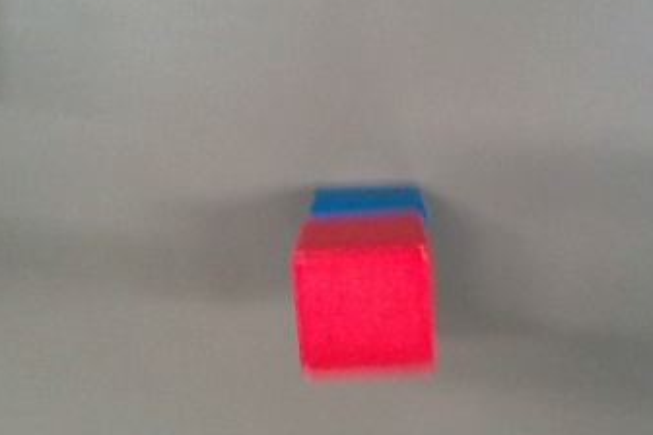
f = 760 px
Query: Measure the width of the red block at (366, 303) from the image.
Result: about 5.1cm
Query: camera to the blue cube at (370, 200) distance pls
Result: about 33.5cm
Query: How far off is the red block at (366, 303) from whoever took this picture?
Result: about 28.1cm
